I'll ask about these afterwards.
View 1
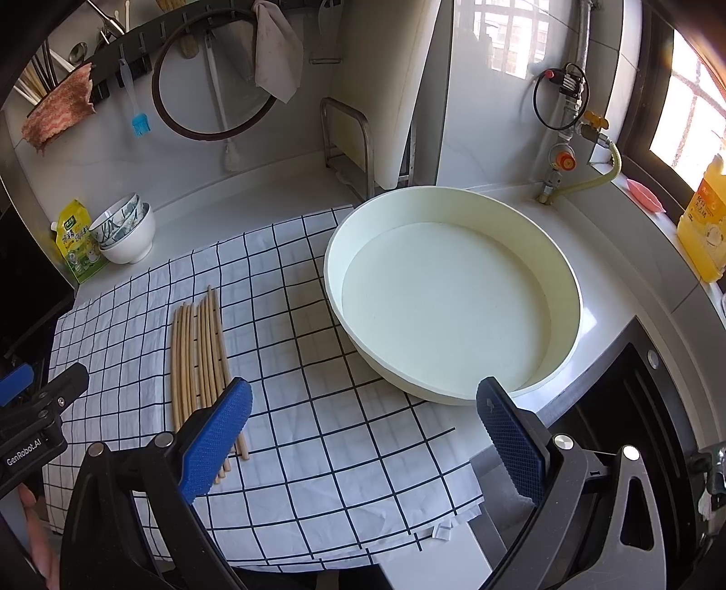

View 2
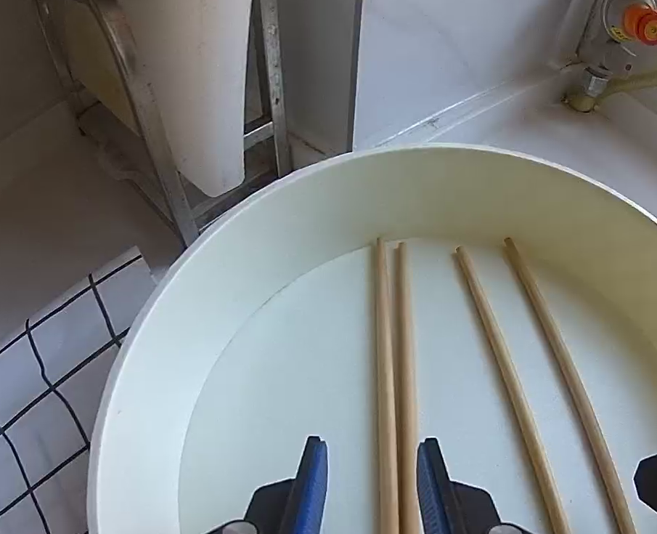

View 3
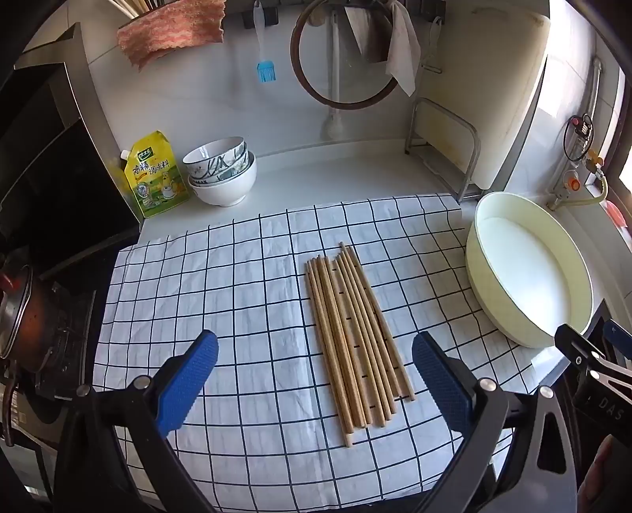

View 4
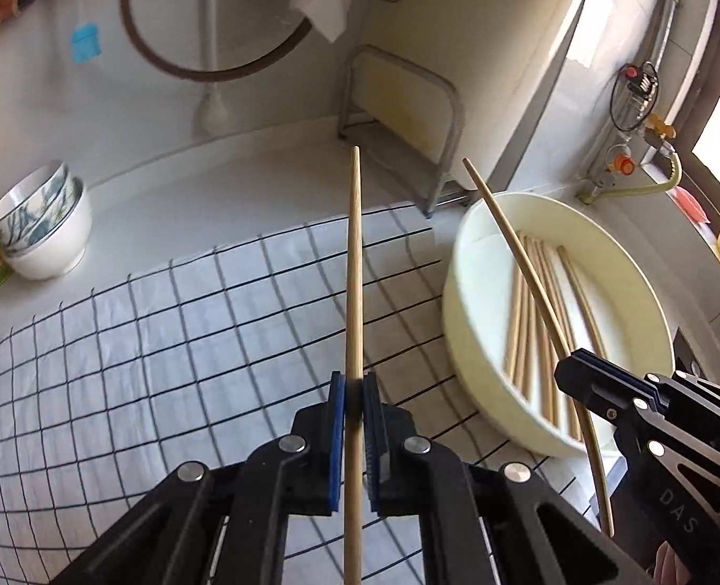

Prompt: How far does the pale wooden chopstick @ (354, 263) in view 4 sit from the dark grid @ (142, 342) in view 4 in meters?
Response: 0.223 meters

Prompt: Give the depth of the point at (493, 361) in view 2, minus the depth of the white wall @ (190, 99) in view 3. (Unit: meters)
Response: -0.142 meters

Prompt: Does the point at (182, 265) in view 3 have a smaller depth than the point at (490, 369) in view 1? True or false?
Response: false

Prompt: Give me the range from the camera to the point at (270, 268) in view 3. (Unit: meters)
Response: 0.350 meters

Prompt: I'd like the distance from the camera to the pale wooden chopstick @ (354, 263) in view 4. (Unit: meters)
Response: 0.147 meters

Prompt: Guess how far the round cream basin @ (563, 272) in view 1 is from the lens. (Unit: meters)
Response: 0.274 meters

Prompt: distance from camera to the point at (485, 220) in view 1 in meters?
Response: 0.358 meters

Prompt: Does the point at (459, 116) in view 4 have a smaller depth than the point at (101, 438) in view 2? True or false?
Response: false

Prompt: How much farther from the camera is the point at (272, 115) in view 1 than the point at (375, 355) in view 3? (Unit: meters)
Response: 0.145 meters

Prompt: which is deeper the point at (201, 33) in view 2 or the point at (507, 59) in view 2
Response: the point at (507, 59) in view 2

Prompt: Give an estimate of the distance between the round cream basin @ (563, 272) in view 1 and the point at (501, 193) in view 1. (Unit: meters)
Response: 0.239 meters

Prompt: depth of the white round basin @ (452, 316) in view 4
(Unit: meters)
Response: 0.246 meters

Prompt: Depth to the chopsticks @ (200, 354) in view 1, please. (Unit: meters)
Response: 0.296 meters

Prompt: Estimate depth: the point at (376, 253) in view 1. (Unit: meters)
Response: 0.351 meters

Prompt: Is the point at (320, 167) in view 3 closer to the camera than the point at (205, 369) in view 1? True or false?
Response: false

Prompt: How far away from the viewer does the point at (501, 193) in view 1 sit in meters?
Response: 0.441 meters

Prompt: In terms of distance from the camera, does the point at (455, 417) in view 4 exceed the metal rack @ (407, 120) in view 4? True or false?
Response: false

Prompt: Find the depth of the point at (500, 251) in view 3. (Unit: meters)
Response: 0.320 meters

